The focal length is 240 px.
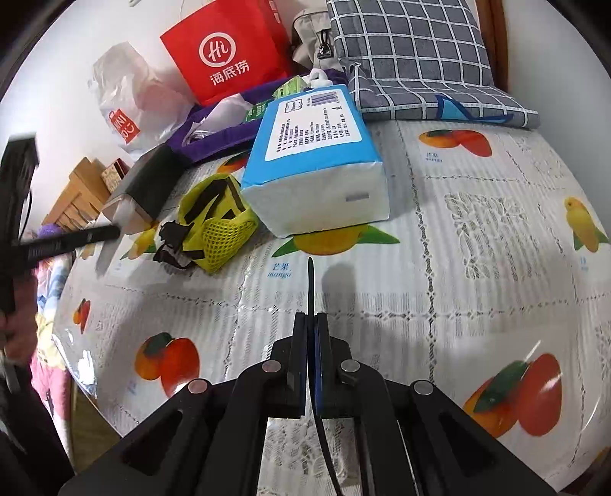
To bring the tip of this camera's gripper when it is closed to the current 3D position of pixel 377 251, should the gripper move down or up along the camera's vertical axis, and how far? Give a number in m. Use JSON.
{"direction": "up", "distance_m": 0.042}

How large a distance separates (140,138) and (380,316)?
0.618 meters

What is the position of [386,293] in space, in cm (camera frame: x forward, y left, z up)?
(13.3, -4.5, -2.0)

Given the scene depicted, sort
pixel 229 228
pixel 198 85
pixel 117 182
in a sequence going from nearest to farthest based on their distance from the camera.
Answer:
pixel 229 228
pixel 198 85
pixel 117 182

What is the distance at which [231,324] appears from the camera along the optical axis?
15.1cm

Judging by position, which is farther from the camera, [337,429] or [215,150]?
[215,150]

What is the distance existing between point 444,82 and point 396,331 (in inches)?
15.29

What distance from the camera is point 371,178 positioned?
5.09 inches

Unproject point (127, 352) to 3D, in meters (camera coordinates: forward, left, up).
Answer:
(0.162, 0.175, -0.089)

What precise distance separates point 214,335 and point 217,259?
0.057 metres

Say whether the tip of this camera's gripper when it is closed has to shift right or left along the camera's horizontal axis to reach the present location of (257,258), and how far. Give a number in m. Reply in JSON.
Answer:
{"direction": "left", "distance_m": 0.041}

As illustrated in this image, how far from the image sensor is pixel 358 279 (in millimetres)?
143

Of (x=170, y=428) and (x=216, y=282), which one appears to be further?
(x=216, y=282)

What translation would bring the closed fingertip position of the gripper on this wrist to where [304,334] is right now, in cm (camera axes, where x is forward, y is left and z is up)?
(-3.0, 0.4, 0.4)

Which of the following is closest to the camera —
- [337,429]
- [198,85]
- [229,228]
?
[337,429]

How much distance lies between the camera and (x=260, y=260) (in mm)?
172

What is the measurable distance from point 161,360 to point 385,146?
0.920ft

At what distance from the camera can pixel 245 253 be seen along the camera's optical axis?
0.590 ft

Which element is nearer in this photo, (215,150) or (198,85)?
(215,150)

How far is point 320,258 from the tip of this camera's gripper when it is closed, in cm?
4.8

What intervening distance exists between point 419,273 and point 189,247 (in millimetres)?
171

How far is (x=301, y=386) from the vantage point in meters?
0.071

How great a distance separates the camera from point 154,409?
126mm

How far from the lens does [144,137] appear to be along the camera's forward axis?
40.3 cm

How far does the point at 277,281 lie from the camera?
158mm

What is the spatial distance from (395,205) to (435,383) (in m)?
0.126

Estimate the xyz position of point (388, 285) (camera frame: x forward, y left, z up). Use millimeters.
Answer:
(135, -47, -16)
